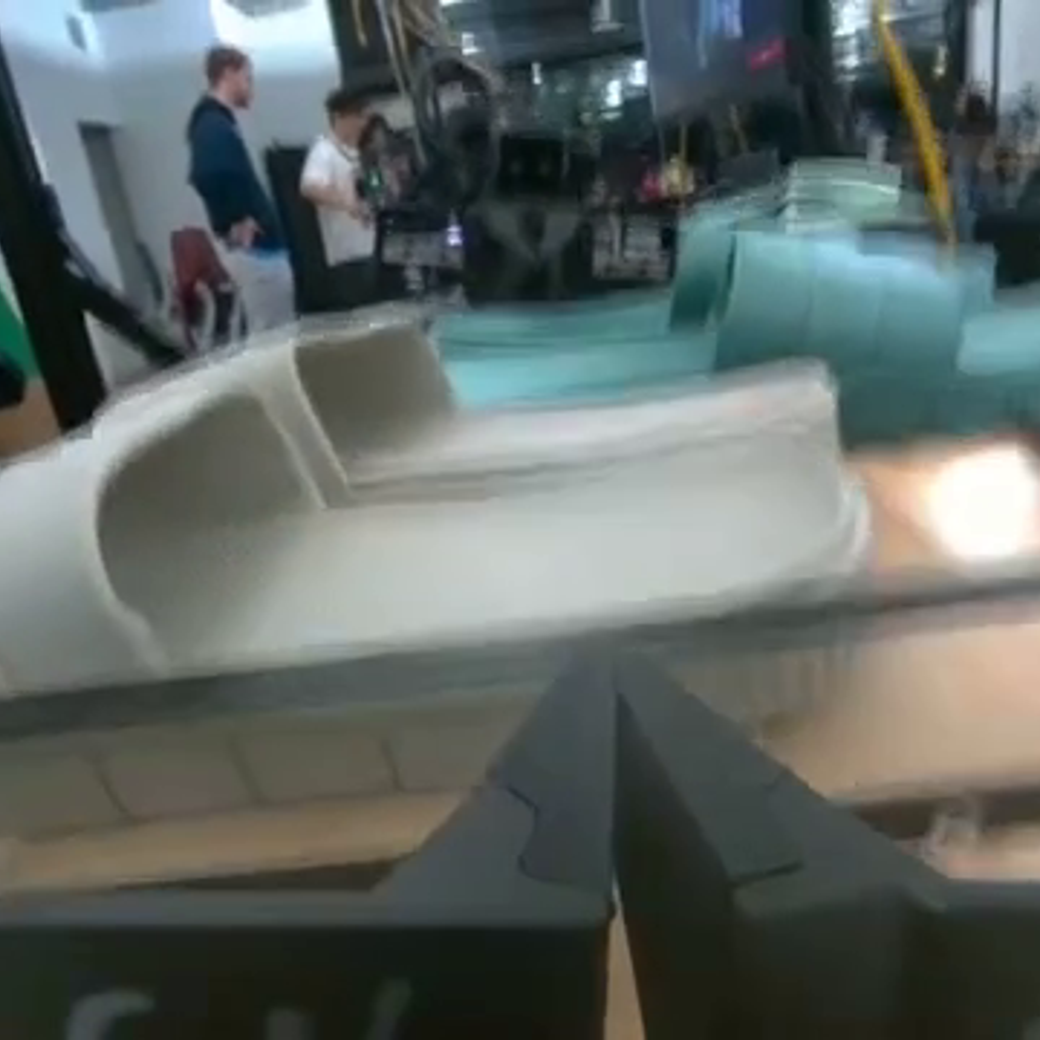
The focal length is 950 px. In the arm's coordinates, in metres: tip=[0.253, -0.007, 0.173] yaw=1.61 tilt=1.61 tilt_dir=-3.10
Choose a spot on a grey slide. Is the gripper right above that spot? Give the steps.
Grey slide: at (359, 550)
Spot straight below the gripper: (628, 806)
Gap right in the picture: about -0.050 m
Gap up in the picture: about 0.102 m
Picture right, in the arm's axes = (cos(yaw), sin(yaw)) = (cos(1.61), sin(1.61)) = (-0.039, 0.999)
Picture up, in the arm's axes = (-sin(yaw), cos(yaw)) = (-0.999, -0.039)
Move = gap right * picture right + gap up * picture up = -0.050 * (-0.039, 0.999) + 0.102 * (-0.999, -0.039) = (-0.100, -0.054) m
Target = tip + move = (0.253, -0.007) + (-0.100, -0.054) = (0.153, -0.061) m
Length of the move = sqrt((-0.100)^2 + (-0.054)^2) = 0.114 m
Lined up (within 0.02 m)? 0.114 >= 0.02, so no
